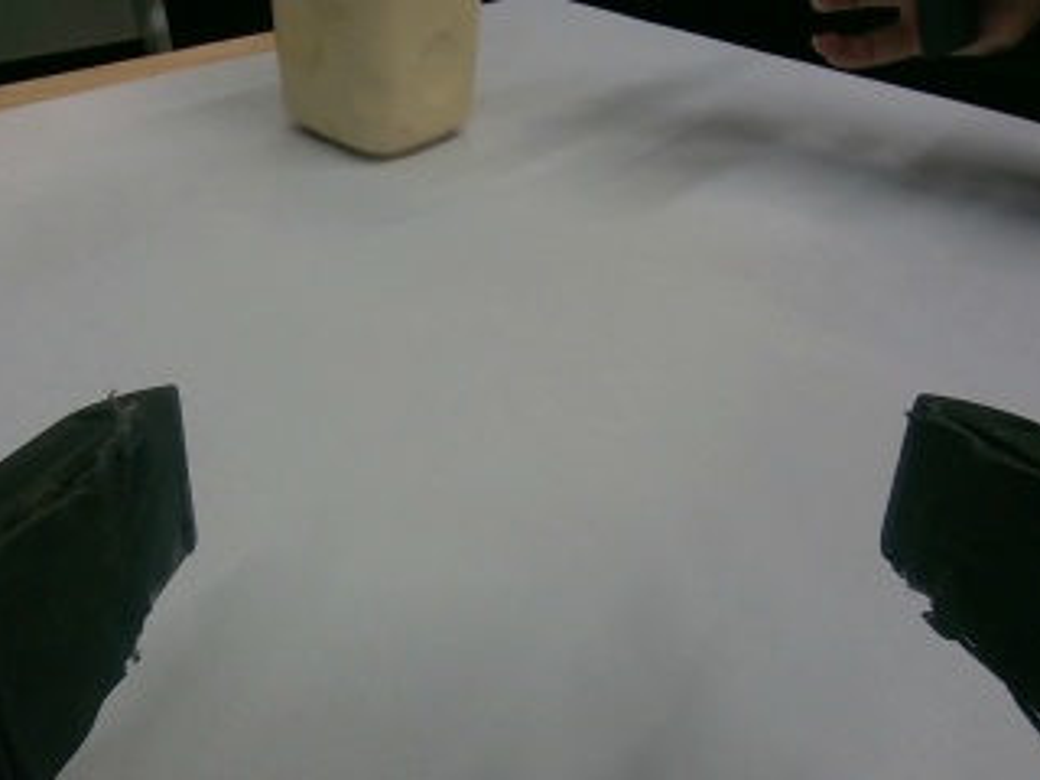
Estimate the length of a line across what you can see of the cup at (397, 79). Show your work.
Actual size ≈ 9.8 cm
Edge pixels: (281, 79), (472, 79)
Size in the image = 472 − 281 = 191 px
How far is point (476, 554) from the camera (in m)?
0.18
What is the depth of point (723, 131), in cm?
42.8
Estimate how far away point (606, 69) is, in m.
0.50
